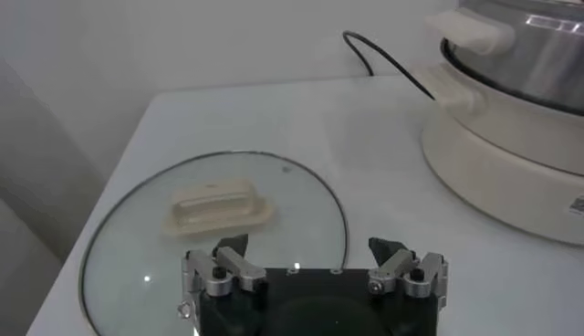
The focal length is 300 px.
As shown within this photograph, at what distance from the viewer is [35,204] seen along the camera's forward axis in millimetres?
751

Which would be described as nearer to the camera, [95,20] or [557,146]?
[557,146]

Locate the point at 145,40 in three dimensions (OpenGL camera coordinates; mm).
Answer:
(-275, 239, -552)

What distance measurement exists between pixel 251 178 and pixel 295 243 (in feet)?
0.39

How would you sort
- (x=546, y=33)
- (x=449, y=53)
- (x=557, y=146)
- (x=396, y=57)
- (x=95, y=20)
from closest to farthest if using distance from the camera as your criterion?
(x=546, y=33) < (x=557, y=146) < (x=449, y=53) < (x=95, y=20) < (x=396, y=57)

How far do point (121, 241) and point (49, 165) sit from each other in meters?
0.52

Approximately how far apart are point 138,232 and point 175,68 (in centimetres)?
37.3

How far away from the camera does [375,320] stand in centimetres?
12.8

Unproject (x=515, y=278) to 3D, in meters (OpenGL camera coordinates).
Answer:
(0.219, -0.107, -0.294)

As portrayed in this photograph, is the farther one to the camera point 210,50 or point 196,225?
point 210,50

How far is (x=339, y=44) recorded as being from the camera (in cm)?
59.9

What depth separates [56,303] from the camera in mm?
289

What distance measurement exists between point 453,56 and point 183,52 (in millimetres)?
469

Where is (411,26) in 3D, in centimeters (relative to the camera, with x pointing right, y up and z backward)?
(23.4, 28.3, -59.4)

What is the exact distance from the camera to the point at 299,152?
0.45m

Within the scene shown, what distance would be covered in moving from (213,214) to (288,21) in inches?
16.26

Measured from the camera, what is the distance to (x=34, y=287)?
2.150ft

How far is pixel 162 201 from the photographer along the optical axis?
0.38 metres

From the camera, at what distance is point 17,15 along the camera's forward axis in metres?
0.50

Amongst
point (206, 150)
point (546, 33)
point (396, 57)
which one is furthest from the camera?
point (396, 57)

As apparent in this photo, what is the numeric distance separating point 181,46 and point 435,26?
45.8 centimetres

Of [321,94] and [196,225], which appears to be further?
[321,94]

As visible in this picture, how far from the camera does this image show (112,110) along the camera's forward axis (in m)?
0.63
